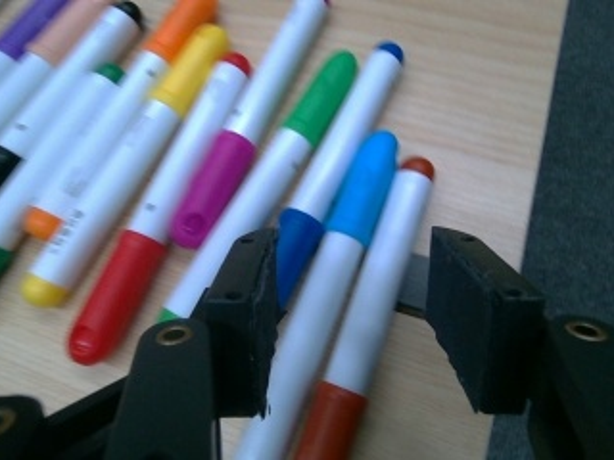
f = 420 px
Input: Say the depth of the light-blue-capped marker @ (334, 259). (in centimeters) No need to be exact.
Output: In camera coordinates, the light-blue-capped marker @ (334, 259) has a depth of 15 cm.
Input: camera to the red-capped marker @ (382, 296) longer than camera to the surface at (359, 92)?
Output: No
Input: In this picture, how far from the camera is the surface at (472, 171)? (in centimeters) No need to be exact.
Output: Along the camera's viewing axis, the surface at (472, 171) is 17 cm out.
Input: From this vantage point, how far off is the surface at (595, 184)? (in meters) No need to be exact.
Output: The surface at (595, 184) sits 0.84 m from the camera.
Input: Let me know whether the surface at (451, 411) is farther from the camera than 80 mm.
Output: Yes
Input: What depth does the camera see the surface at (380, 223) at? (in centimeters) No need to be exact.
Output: Along the camera's viewing axis, the surface at (380, 223) is 16 cm out.
